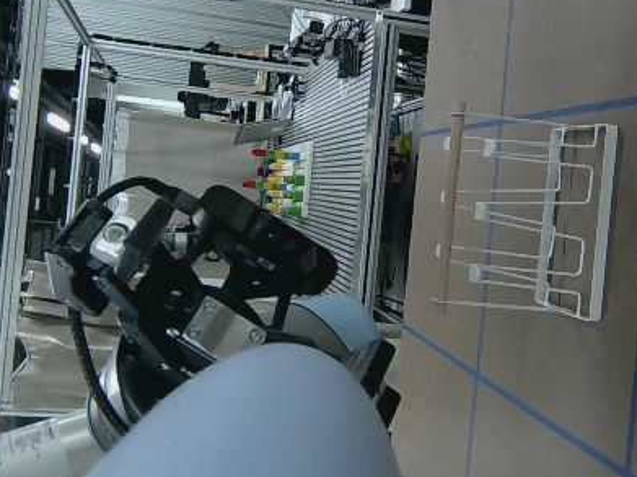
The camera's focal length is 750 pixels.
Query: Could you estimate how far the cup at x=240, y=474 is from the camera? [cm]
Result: The depth is 13.2 cm.
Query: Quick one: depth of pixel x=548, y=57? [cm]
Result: I'd estimate 101.1 cm.
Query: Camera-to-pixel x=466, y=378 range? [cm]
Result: The camera is 122.3 cm from pixel x=466, y=378.
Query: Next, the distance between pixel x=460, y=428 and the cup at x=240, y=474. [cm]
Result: The distance is about 116.0 cm.
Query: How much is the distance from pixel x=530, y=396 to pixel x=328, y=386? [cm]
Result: Somewhere around 89.9 cm.
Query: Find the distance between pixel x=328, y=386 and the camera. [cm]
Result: The depth is 17.4 cm.
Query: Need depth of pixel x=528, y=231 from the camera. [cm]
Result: It's 103.6 cm away.
